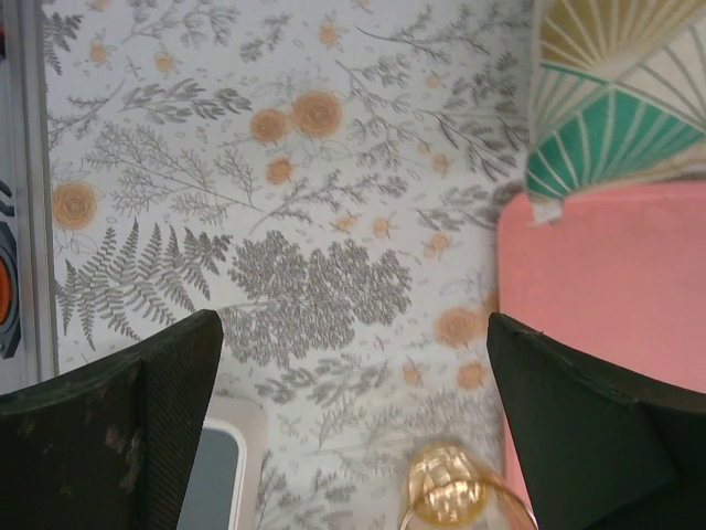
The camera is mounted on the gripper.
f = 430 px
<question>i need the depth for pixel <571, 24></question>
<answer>24.0 cm</answer>
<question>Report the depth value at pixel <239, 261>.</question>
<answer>34.8 cm</answer>
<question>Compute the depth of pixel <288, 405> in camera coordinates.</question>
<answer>34.0 cm</answer>
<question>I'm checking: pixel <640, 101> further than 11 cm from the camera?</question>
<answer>Yep</answer>
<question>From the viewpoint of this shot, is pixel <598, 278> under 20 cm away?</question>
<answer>Nope</answer>
